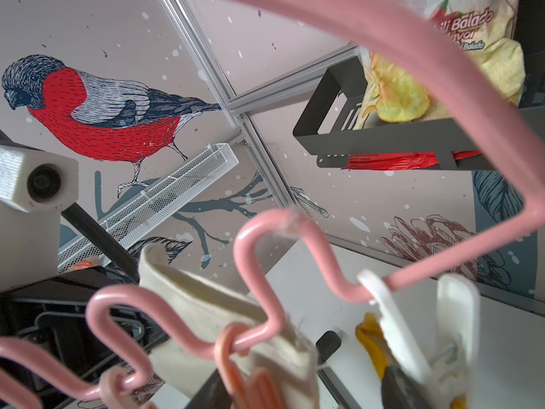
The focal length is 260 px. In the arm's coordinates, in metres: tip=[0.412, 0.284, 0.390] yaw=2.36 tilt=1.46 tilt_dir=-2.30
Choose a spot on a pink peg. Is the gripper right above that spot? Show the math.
Pink peg: pixel (252, 391)
Where the gripper would land: (306, 376)
Offset right in the picture ≈ -0.016 m
Offset up in the picture ≈ -0.007 m
Picture right, in the arm's axes = (cos(yaw), sin(yaw)) = (cos(2.36), sin(2.36)) = (-0.710, 0.704)
Picture up, in the arm's axes = (-sin(yaw), cos(yaw)) = (-0.704, -0.710)
Move = offset right · picture right + offset up · picture up = -0.016 · (-0.710, 0.704) + (-0.007) · (-0.704, -0.710) = (0.016, -0.006) m
New position = tip + move = (0.412, 0.284) + (0.016, -0.006) = (0.428, 0.278) m
Distance to move = √(0.016² + (-0.006)²) = 0.017 m
Lined up (within 0.02 m)? 0.017 < 0.02, so yes
